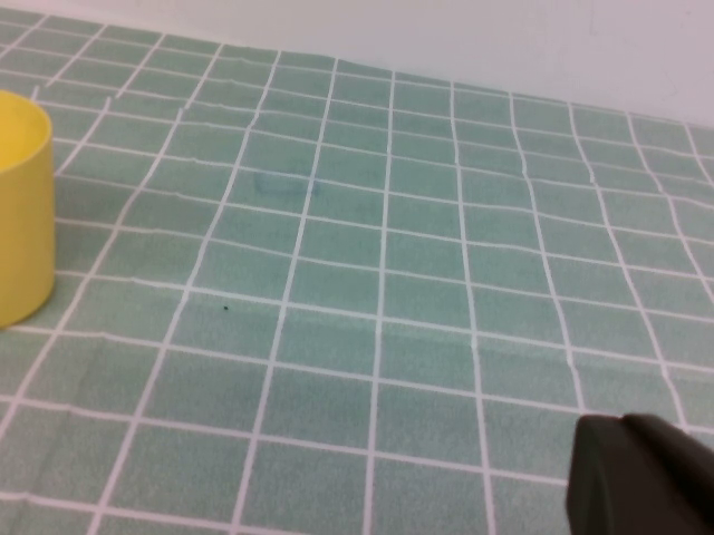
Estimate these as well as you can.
Which is at a greater distance from the camera, the spot at x=218, y=167 or the spot at x=464, y=459? spot at x=218, y=167
Could you estimate how far the yellow cup at x=22, y=211 is from the camera, in mm? Leave out the unit. 268
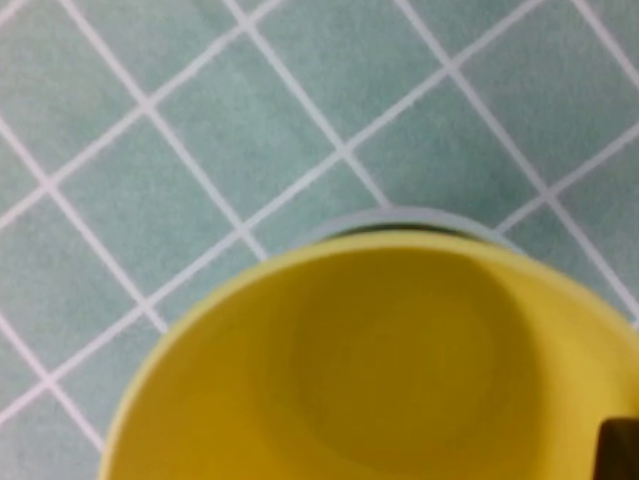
Which is at a greater distance from the camera, the yellow cup at x=401, y=419 or the spot at x=417, y=186? spot at x=417, y=186
Could you estimate how far the spot at x=310, y=59 is from the camera, in mm? Leave out the unit. 266
